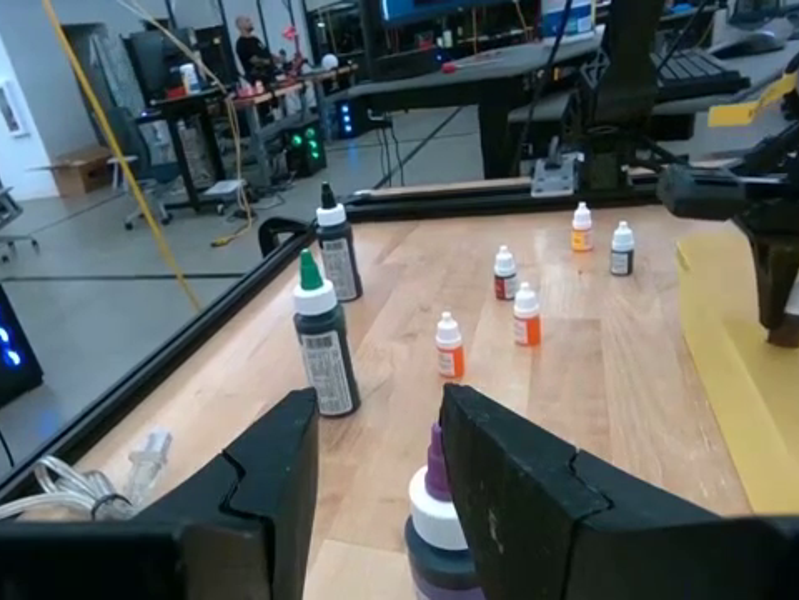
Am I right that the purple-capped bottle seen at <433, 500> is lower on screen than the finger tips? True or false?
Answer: true
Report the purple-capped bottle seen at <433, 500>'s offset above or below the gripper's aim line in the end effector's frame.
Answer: down: 9.1 cm
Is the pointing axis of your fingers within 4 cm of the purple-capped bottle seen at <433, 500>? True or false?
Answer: false
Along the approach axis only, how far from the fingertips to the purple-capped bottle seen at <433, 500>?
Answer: 7.8 cm
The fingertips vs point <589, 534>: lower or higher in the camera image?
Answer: higher
